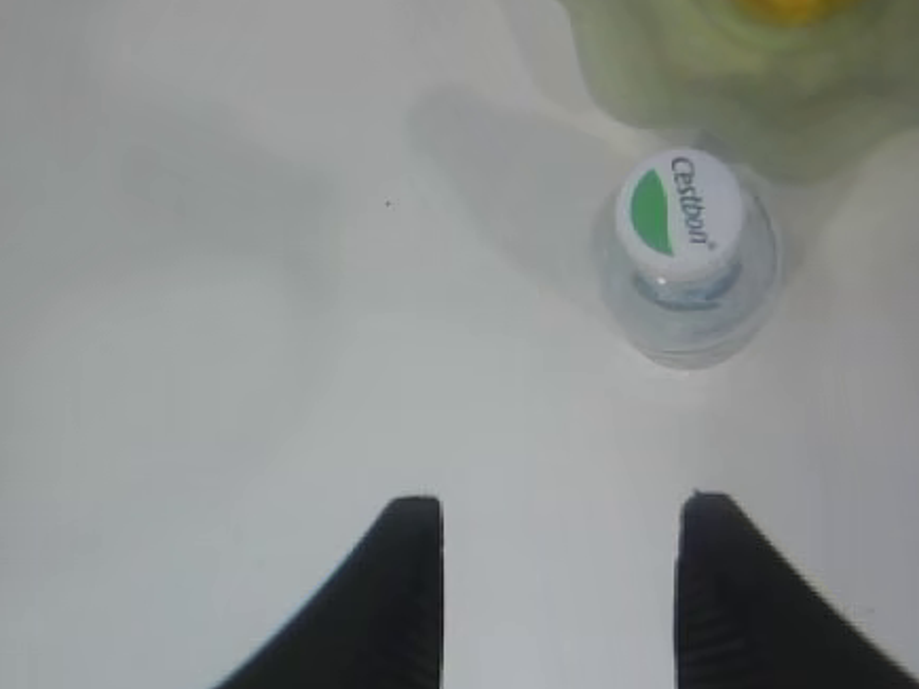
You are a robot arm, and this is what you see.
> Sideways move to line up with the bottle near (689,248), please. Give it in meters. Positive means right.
0.034
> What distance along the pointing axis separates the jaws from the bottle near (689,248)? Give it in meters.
0.136
